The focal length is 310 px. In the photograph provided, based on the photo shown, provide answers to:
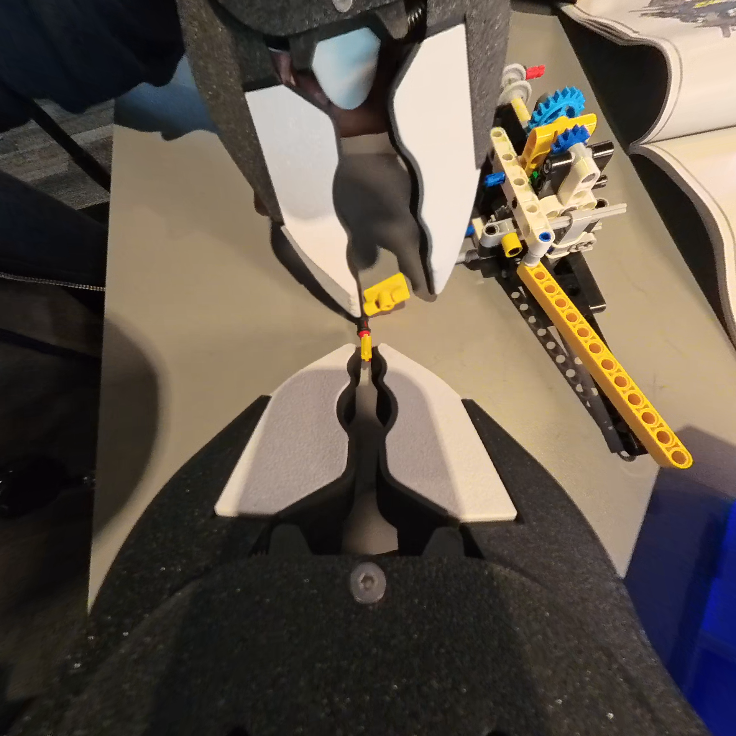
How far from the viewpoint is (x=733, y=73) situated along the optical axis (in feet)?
0.50

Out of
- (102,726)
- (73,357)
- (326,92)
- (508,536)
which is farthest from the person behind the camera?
(73,357)

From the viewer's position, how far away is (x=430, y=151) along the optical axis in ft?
0.37

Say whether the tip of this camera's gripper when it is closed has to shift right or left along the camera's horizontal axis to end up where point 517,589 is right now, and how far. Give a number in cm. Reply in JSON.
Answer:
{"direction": "right", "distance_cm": 2.4}

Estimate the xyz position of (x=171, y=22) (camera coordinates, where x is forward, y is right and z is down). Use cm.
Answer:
(17.4, -11.0, -19.4)

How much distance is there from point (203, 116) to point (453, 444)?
304 millimetres

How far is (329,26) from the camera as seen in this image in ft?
0.30

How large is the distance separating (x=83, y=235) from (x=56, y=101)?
8.8 cm

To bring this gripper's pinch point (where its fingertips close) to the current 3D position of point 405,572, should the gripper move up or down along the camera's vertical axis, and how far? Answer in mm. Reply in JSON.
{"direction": "down", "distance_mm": 43}

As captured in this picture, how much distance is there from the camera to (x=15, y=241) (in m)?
0.21

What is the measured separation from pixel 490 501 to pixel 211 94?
0.468 ft

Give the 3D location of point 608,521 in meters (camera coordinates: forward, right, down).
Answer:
(0.131, 0.102, 0.065)

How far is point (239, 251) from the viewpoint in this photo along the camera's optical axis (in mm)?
196

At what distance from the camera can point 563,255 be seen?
0.497 ft

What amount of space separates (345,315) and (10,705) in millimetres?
244

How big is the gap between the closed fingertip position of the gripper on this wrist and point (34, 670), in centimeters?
23.3

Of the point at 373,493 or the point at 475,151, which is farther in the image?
the point at 373,493

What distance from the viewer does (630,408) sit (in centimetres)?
12.1

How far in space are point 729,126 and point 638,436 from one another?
20.0 centimetres

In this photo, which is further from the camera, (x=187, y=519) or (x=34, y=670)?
(x=34, y=670)

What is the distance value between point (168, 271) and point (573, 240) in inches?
9.01

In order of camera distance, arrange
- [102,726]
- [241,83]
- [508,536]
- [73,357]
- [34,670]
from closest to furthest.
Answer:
[102,726] → [508,536] → [241,83] → [34,670] → [73,357]

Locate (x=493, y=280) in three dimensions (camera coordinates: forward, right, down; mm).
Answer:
(171, 69, -48)

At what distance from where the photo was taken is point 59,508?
0.18 m

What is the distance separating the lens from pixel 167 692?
0.128ft

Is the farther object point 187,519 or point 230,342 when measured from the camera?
point 230,342

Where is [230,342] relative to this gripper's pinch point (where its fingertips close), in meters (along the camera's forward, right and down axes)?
(0.032, -0.078, -0.006)
